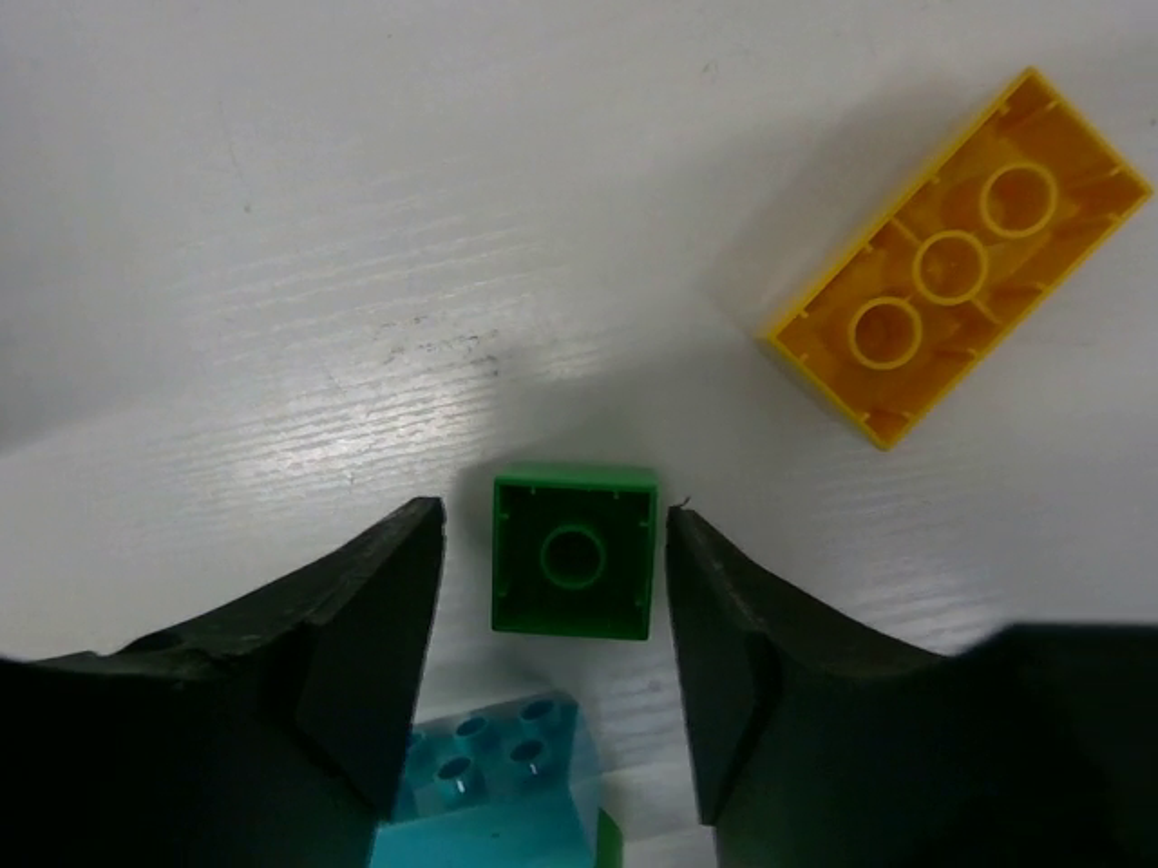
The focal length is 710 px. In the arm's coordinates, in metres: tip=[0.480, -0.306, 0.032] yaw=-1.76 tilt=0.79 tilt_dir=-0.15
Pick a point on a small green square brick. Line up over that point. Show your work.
Small green square brick: at (576, 554)
Spot straight below the gripper: (550, 519)
Offset right in the image ≈ 0.006 m
Offset up in the image ≈ -0.005 m
Image right, in the arm's axes = (cos(yaw), sin(yaw)) = (cos(-1.76), sin(-1.76)) = (-0.188, -0.982)
Image up, in the arm's axes = (-sin(yaw), cos(yaw)) = (0.982, -0.188)
Move = offset right * image right + offset up * image up = 0.006 * (-0.188, -0.982) + (-0.005) * (0.982, -0.188) = (-0.006, -0.005) m
Target = tip + move = (0.480, -0.306) + (-0.006, -0.005) = (0.474, -0.311) m
Length of the move = sqrt((-0.006)^2 + (-0.005)^2) = 0.008 m
Lined up before the move (within 0.02 m)? 0.008 < 0.02, so yes
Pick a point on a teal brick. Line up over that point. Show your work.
Teal brick: at (491, 787)
Spot straight below the gripper: (550, 519)
Offset right in the image ≈ -0.010 m
Offset up in the image ≈ -0.052 m
Image right, in the arm's axes = (cos(yaw), sin(yaw)) = (cos(-1.76), sin(-1.76)) = (-0.188, -0.982)
Image up, in the arm's axes = (-sin(yaw), cos(yaw)) = (0.982, -0.188)
Move = offset right * image right + offset up * image up = -0.010 * (-0.188, -0.982) + (-0.052) * (0.982, -0.188) = (-0.049, 0.020) m
Target = tip + move = (0.480, -0.306) + (-0.049, 0.020) = (0.431, -0.286) m
Length of the move = sqrt((-0.049)^2 + 0.020^2) = 0.053 m
Lined up before the move (within 0.02 m)? 0.053 >= 0.02, so no
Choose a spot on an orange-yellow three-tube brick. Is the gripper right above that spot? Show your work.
Orange-yellow three-tube brick: at (958, 257)
Spot straight below the gripper: (550, 519)
Offset right in the image ≈ 0.076 m
Offset up in the image ≈ 0.052 m
Image right, in the arm's axes = (cos(yaw), sin(yaw)) = (cos(-1.76), sin(-1.76)) = (-0.188, -0.982)
Image up, in the arm's axes = (-sin(yaw), cos(yaw)) = (0.982, -0.188)
Move = offset right * image right + offset up * image up = 0.076 * (-0.188, -0.982) + 0.052 * (0.982, -0.188) = (0.037, -0.084) m
Target = tip + move = (0.480, -0.306) + (0.037, -0.084) = (0.517, -0.390) m
Length of the move = sqrt(0.037^2 + (-0.084)^2) = 0.092 m
Lined up (within 0.02 m)? 0.092 >= 0.02, so no
